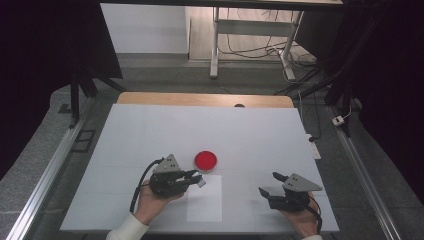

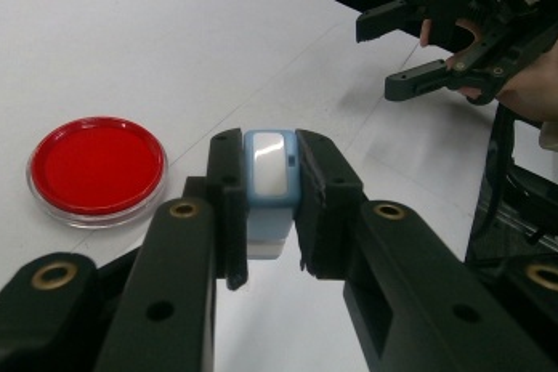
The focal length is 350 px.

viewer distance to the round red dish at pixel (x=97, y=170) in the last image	8 inches
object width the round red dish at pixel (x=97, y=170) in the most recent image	3 inches
